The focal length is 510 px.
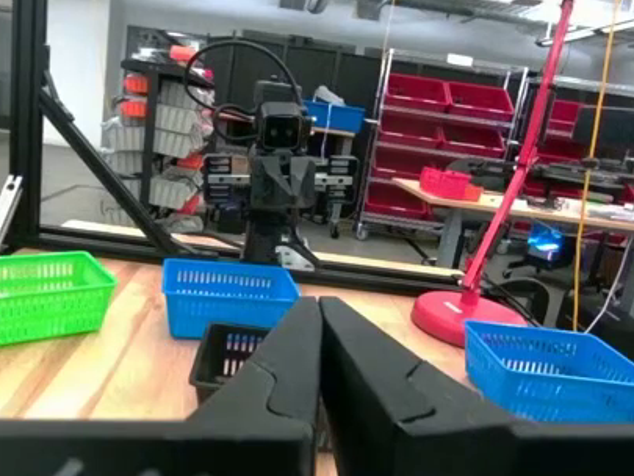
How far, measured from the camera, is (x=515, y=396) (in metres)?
0.48

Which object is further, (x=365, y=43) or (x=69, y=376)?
(x=365, y=43)

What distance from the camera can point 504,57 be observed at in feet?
15.56

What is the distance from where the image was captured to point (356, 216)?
4.40 meters

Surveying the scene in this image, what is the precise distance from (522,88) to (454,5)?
97.4cm

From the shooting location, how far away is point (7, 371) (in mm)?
415

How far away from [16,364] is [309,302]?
1.430 ft

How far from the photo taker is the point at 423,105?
14.218ft

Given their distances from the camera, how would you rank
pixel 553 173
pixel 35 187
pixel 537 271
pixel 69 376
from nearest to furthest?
pixel 69 376 → pixel 35 187 → pixel 553 173 → pixel 537 271

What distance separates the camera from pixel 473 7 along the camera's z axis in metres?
4.63

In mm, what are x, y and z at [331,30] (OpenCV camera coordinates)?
(119, -1878, 4582)

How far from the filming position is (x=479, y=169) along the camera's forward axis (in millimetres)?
3149

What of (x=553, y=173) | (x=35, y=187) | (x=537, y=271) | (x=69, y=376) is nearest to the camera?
(x=69, y=376)

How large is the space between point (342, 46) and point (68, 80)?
2.51 m

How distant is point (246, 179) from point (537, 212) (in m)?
2.24

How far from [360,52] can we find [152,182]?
2481mm

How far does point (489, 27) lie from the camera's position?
4700 mm

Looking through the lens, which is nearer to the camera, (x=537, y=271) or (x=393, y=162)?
(x=537, y=271)

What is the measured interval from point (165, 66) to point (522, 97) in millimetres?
3193

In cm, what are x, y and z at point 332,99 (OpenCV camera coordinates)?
(12.3, -117.5, 431.2)

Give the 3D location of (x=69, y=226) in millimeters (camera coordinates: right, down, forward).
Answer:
(-430, -20, 841)

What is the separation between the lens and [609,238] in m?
3.76

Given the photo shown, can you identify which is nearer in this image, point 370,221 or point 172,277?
point 172,277
